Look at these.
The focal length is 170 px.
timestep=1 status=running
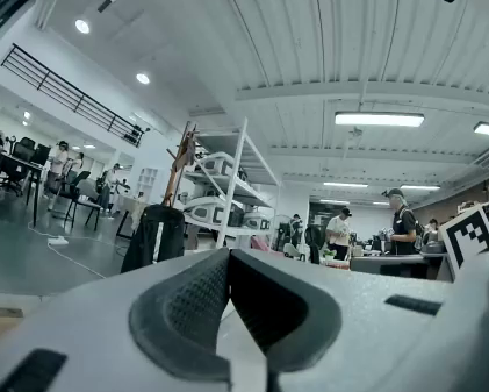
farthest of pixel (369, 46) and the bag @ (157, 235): pixel (369, 46)
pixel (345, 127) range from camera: 2.64m
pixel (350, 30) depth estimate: 1.09m
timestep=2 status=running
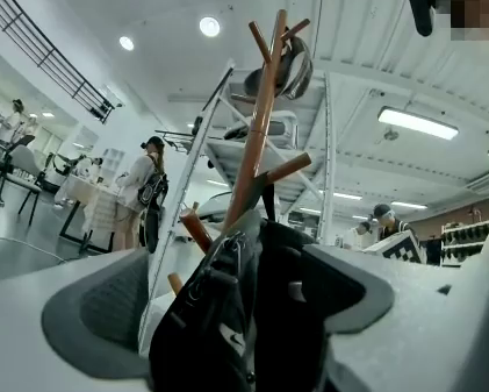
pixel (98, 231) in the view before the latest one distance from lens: 2.44m
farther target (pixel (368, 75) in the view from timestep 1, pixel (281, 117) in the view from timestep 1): pixel (281, 117) in the view from timestep 1
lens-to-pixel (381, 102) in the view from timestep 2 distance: 1.75m
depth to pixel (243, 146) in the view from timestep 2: 0.75m
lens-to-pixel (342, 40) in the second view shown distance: 1.18m
